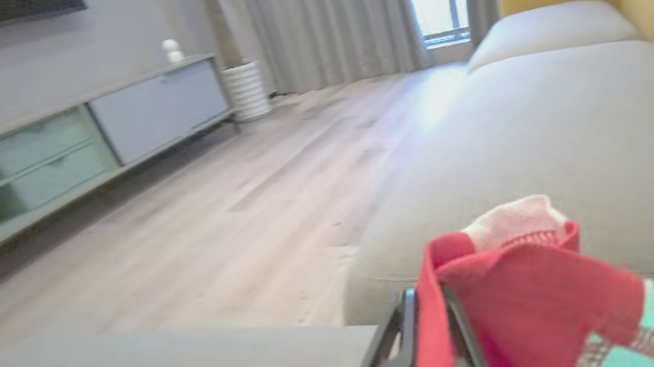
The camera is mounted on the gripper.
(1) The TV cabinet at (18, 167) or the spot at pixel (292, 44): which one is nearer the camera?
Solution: The TV cabinet at (18, 167).
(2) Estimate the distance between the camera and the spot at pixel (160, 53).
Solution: ~3.27 meters.
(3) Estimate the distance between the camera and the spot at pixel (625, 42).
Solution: ~1.16 meters.
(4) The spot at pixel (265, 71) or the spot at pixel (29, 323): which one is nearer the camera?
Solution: The spot at pixel (29, 323).
